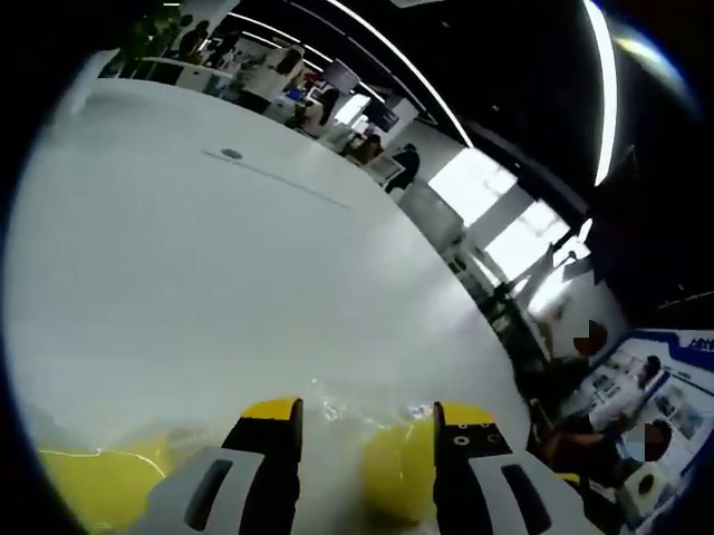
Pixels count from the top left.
what's the real distance point (447,196) to point (552,196)
Report lengths in millimetres.
As the crow flies, point (447,196) to point (552,196) is 2357 millimetres.
Point (485,259) — depth in millimetres?
Point (485,259) appears at a camera distance of 3869 millimetres.
Checking: how far is point (370,463) from my camera right now in millimetres?
Point (370,463) is at a depth of 128 millimetres.
Could you estimate how far point (552,196) is from the camera in millimetres?
The depth at point (552,196) is 3083 millimetres.
Would you say point (447,196) or point (203,417) is farther from the camera?
Of the pair point (447,196) and point (203,417), the one farther out is point (447,196).
Is distance camera to point (212,350) smaller than 46 millimetres? True or false?
False
